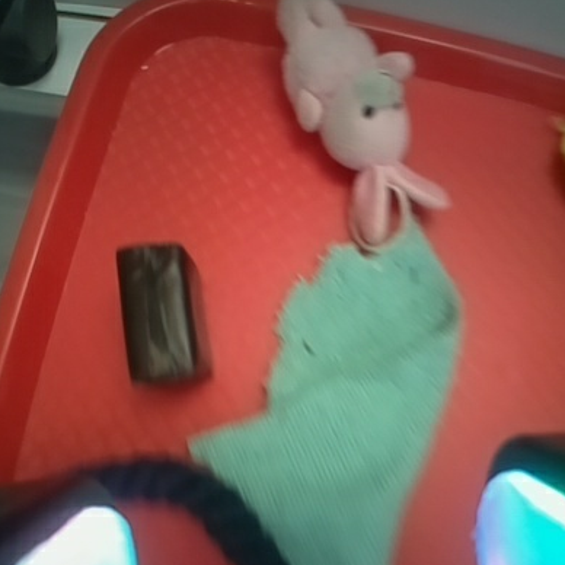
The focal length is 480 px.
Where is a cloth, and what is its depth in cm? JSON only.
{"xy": [358, 405], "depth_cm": 17.9}
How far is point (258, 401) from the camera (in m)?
0.186
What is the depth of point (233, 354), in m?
0.189
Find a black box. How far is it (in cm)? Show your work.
Location: (163, 312)
Opposite edges: (155, 243), (172, 385)
Span in pixels = √((172 − 155)² + (385 − 243)²) = 143 px
Actual span ≈ 4.8 cm
Depth = focal length × actual span / span in pixels = 480 × 4.8 / 143 = 16.1 cm
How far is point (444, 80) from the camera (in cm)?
22.0
